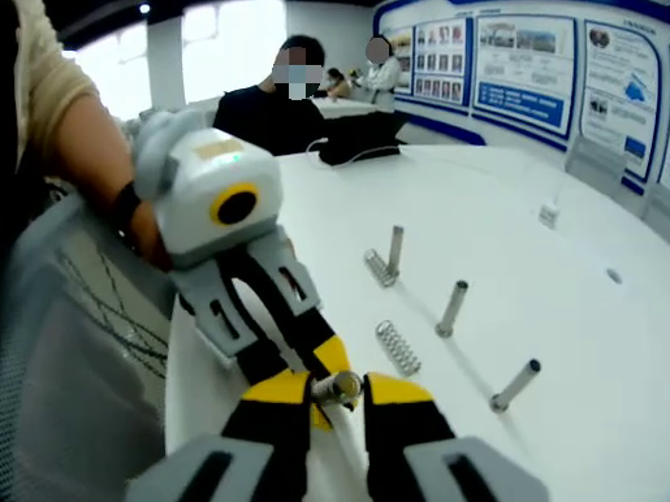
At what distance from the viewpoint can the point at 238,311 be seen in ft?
0.498

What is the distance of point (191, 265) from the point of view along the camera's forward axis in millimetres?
148

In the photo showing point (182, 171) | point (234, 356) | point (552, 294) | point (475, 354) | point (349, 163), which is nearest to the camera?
point (182, 171)

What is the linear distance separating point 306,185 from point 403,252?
0.881ft

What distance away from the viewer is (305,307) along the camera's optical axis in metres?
0.166

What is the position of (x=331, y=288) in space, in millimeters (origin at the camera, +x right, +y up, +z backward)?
(-4, -38, -282)

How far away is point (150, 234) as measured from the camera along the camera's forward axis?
0.165 metres

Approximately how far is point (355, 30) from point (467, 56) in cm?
255.7

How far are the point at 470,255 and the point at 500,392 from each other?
19.2 cm

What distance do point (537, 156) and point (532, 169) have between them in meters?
1.636

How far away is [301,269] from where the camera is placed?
18.0 centimetres

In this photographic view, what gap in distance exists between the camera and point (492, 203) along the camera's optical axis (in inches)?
17.93

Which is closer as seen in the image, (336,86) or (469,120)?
(469,120)

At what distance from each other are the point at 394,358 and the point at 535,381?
13.3 centimetres

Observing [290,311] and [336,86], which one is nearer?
[290,311]

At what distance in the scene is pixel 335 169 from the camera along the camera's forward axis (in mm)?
595

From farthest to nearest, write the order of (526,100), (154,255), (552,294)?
(526,100) → (552,294) → (154,255)

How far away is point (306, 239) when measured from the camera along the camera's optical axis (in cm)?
35.9

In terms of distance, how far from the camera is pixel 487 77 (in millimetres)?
1990

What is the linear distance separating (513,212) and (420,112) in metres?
3.466

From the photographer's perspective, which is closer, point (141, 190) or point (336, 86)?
point (141, 190)

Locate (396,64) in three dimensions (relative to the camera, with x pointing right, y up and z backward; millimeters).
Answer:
(614, 1886, -2254)

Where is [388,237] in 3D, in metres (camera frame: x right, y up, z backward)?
(0.071, 0.018, -0.361)
